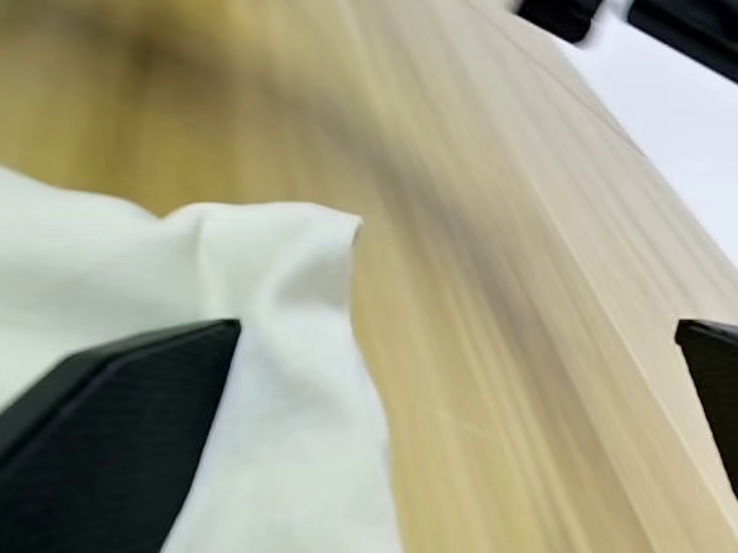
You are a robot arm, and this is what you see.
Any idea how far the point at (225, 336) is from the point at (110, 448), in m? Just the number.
0.034
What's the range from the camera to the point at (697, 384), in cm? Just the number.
8.3
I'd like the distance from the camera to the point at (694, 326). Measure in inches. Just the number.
3.4
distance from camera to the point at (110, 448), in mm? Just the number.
66
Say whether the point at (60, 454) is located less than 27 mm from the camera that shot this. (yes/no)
No.
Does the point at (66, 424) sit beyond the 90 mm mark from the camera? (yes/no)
No.
